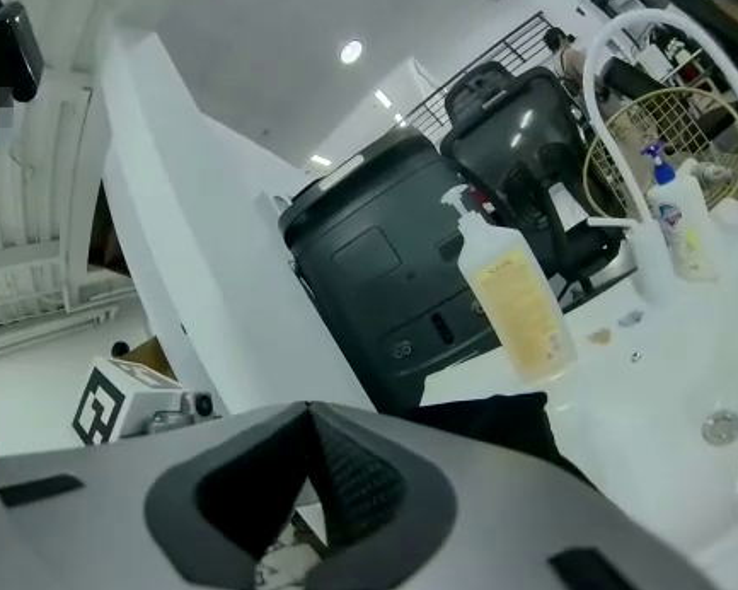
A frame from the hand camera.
Query: Can you measure the surface at column 314, row 375 to the surface at column 230, row 297?
Result: 25.6 cm
Query: what is distance of the surface at column 230, row 297 to the camera
Result: 46.9 cm
Query: What's the camera's distance to the surface at column 314, row 375?
Result: 56.5 cm
Query: Is the surface at column 178, row 340 more in the foreground than the surface at column 179, row 188?
Result: No
